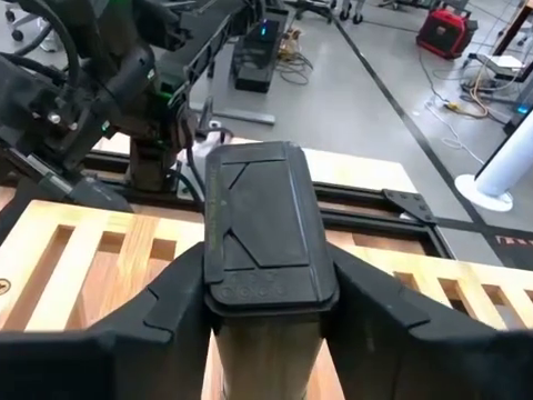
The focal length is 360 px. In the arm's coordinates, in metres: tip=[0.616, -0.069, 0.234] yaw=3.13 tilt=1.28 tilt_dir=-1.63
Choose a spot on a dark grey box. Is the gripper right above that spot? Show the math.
Dark grey box: pixel (270, 237)
Spot straight below the gripper: (260, 259)
Error right in the picture ≈ -0.003 m
Error up in the picture ≈ -0.012 m, after correcting for the viewing angle (in raw pixels, the point is above the landing spot)
Picture right, in the arm's axes = (cos(yaw), sin(yaw)) = (cos(3.13), sin(3.13)) = (-1.000, 0.012)
Picture up, in the arm's axes = (-sin(yaw), cos(yaw)) = (-0.012, -1.000)
Move = error right × picture right + error up × picture up = -0.003 × (-1.000, 0.012) + (-0.012) × (-0.012, -1.000) = (0.003, 0.012) m
Goal = tip + move = (0.616, -0.069) + (0.003, 0.012) = (0.619, -0.057) m
Distance to move = √(0.003² + 0.012²) = 0.012 m
Lined up (within 0.02 m)? 0.012 < 0.02, so yes
